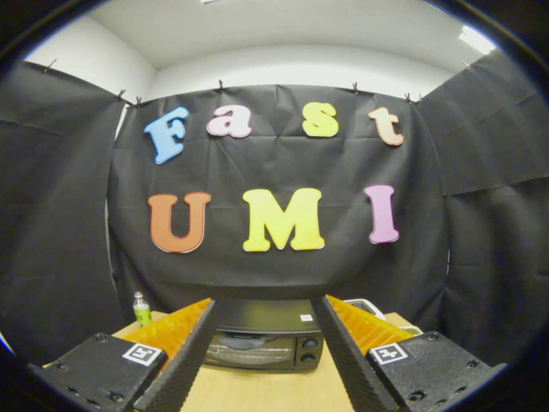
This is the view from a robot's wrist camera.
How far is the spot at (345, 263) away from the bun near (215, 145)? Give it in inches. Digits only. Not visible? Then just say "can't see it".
can't see it
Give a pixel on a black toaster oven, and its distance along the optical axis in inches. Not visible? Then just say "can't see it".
(267, 335), 15.7in
